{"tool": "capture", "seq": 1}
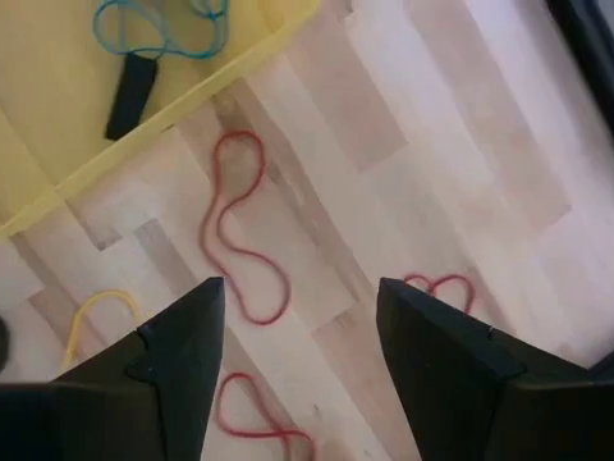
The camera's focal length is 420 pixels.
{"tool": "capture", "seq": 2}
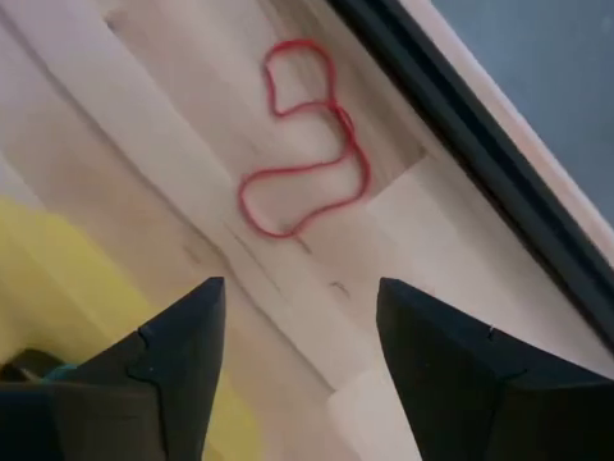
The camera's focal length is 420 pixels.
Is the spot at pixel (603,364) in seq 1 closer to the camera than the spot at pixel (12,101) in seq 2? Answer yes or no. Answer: No.
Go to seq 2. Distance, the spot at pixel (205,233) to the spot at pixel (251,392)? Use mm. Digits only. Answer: 89
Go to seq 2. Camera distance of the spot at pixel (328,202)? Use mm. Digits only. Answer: 223
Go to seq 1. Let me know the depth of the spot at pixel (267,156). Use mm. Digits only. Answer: 283
